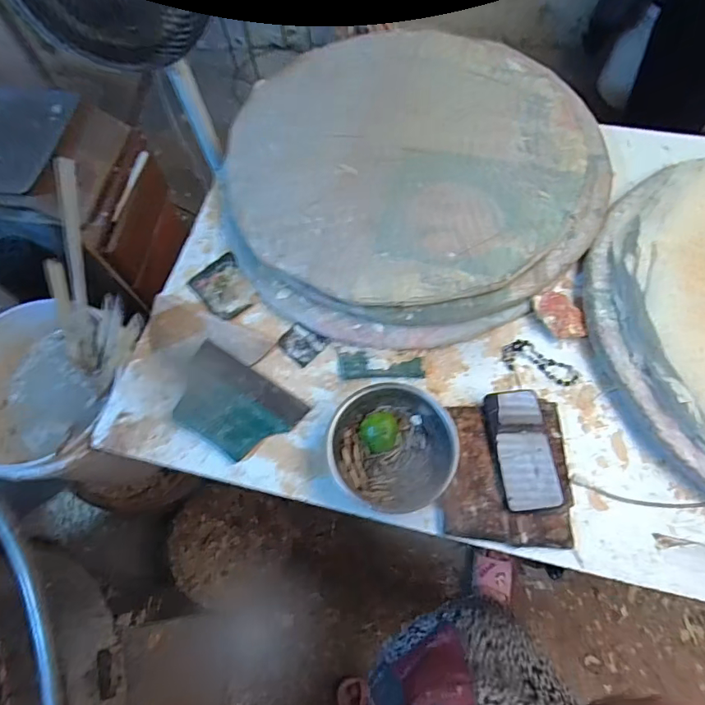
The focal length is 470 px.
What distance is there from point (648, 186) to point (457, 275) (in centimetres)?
38.9

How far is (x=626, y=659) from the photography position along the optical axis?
1107 mm

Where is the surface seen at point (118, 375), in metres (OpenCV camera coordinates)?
(-0.362, 0.036, 0.728)

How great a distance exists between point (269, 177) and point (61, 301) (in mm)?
400

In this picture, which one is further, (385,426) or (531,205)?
(531,205)

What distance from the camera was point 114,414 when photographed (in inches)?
27.38

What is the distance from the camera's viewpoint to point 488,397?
26.41 inches

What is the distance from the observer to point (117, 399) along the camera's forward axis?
713 millimetres

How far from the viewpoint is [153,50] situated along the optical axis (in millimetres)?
726

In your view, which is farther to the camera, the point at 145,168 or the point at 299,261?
the point at 145,168

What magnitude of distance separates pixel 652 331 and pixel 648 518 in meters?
0.251

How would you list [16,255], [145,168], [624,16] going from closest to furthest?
[16,255]
[145,168]
[624,16]

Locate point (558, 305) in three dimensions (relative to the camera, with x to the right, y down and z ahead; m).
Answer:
(0.312, -0.072, 0.713)

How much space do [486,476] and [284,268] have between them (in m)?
0.424

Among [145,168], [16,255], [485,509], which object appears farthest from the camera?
[145,168]

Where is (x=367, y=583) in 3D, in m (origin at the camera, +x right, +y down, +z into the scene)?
(0.040, 0.607, 1.232)

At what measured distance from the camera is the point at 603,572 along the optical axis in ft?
1.931

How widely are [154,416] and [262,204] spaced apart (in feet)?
1.232

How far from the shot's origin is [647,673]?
3.571 feet

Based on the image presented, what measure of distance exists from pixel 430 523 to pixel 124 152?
1.154 metres

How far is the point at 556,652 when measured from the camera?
1.133 metres

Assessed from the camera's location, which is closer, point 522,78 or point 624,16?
point 522,78

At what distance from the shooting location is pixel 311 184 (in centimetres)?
77.6
